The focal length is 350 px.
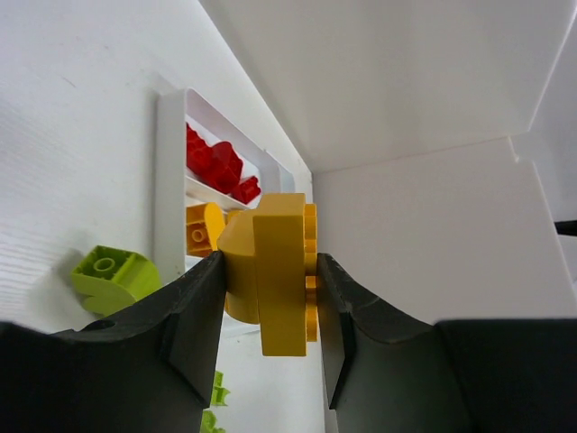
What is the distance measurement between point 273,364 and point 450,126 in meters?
0.654

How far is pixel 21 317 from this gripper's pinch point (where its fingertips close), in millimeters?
180

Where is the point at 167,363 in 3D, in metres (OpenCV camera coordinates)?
(-0.027, 0.031, 0.076)

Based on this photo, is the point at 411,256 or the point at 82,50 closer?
the point at 82,50

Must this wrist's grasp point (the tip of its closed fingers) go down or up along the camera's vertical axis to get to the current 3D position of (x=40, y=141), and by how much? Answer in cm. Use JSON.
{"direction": "up", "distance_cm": 7.3}

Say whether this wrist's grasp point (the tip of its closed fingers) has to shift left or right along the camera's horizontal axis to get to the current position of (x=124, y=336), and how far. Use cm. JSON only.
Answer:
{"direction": "left", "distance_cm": 2.4}

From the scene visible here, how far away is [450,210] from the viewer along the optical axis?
2.826 ft

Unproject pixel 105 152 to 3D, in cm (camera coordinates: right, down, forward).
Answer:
(-15.8, -5.9, 30.0)

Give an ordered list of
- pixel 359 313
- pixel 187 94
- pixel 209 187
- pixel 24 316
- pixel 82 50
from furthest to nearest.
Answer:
pixel 209 187, pixel 187 94, pixel 82 50, pixel 24 316, pixel 359 313

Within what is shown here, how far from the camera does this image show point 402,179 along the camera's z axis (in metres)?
0.929

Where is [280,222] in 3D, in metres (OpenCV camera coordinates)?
(-0.003, 0.000, 0.131)

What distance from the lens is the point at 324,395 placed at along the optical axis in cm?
77.9

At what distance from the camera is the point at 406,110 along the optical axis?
758 mm

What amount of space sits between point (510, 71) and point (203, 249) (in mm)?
661

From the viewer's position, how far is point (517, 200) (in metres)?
0.817

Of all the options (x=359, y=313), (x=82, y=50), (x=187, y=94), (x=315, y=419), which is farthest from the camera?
(x=315, y=419)

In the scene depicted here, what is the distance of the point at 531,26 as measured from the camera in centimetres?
57.0

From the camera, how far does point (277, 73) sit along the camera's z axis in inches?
25.77

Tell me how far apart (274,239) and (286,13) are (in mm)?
520

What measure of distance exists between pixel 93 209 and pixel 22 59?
0.113 m

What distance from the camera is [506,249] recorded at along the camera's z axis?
2.600 ft

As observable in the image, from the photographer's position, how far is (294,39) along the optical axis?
58.4cm

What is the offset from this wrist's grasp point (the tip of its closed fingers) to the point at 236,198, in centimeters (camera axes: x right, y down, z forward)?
(-6.8, -4.7, 33.9)

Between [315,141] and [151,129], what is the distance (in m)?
0.550

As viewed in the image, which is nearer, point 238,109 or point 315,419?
point 238,109

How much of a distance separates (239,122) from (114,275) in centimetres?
38.3

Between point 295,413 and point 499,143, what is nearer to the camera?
point 295,413
